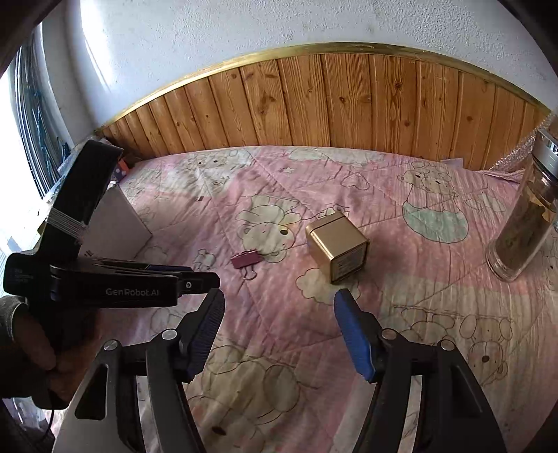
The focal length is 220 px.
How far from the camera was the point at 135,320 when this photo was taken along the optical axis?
0.723 ft

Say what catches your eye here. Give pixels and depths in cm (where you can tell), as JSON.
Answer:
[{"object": "wood-panelled wall", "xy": [331, 101], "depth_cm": 36.2}, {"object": "gold box", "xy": [337, 246], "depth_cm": 19.4}, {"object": "white box", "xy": [115, 227], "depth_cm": 25.8}, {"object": "clip", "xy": [244, 260], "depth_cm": 25.1}, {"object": "jar", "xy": [526, 223]}]

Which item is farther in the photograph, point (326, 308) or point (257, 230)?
point (257, 230)

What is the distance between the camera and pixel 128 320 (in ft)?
0.72

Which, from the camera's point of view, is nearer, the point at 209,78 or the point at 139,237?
the point at 139,237

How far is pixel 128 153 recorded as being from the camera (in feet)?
2.31

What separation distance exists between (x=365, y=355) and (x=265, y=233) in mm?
227

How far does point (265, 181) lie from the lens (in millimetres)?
372

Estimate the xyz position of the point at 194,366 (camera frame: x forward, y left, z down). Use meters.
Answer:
(0.066, 0.032, 0.049)

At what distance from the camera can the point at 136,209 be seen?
1.372 ft

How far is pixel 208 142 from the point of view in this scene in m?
0.55

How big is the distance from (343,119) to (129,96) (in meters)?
0.71

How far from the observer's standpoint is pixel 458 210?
0.24 meters

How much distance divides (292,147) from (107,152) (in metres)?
0.41

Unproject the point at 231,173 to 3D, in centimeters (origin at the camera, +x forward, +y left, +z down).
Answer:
(41.9, 9.4, -12.9)

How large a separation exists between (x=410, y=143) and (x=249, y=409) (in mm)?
509

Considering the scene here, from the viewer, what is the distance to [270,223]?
0.30m

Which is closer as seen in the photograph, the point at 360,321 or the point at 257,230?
the point at 360,321
